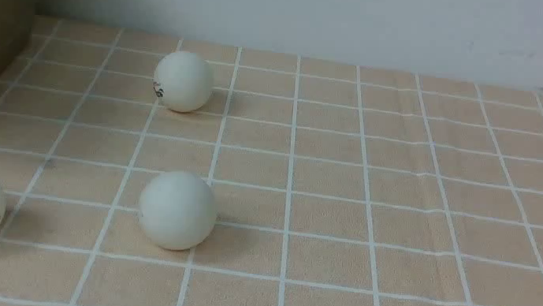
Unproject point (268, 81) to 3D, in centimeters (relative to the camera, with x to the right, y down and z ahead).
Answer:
(-0.2, -5.4, 54.5)

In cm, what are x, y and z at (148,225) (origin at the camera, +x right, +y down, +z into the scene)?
(-6.0, 3.6, 34.8)

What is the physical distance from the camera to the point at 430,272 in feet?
1.240

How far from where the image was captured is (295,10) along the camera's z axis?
1.899 feet

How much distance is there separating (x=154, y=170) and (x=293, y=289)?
0.399 feet

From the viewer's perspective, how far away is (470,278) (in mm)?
378

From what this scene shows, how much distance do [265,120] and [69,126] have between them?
5.15 inches

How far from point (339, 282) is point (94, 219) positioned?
0.133 meters

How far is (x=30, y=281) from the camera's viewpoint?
1.090ft

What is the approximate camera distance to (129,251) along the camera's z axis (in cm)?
35.8

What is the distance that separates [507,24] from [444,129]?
117mm

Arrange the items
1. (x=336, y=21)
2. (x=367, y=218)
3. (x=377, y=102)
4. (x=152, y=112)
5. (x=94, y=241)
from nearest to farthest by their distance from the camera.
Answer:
(x=94, y=241) < (x=367, y=218) < (x=152, y=112) < (x=377, y=102) < (x=336, y=21)

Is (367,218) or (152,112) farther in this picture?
(152,112)

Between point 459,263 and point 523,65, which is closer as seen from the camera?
point 459,263

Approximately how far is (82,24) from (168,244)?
0.968ft

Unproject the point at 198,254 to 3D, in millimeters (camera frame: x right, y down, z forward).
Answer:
(-38, 52, 364)

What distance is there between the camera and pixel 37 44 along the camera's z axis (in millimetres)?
542

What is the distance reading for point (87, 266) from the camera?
34.6 centimetres

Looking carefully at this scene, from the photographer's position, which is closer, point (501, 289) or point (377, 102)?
point (501, 289)

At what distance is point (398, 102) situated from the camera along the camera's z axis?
0.544m

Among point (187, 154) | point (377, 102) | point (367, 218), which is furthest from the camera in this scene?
point (377, 102)

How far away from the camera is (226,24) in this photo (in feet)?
1.934

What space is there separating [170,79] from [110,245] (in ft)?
0.469
